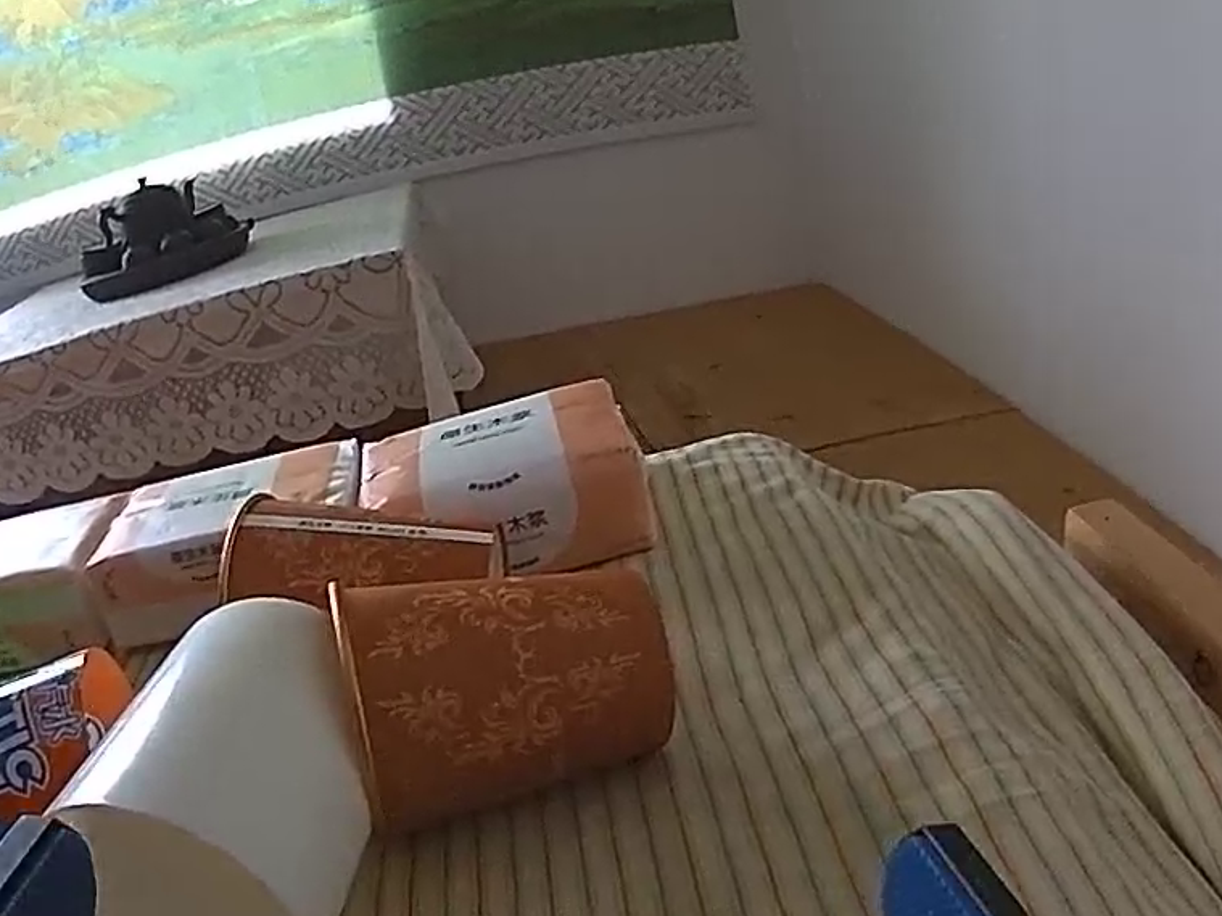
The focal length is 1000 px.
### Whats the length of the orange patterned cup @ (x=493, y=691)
3.3 inches

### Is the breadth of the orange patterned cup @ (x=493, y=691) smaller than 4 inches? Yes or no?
yes

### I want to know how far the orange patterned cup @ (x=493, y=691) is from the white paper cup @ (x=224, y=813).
3.1 inches

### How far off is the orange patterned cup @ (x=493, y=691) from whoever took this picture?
9.8 inches

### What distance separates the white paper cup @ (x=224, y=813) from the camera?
7.9 inches

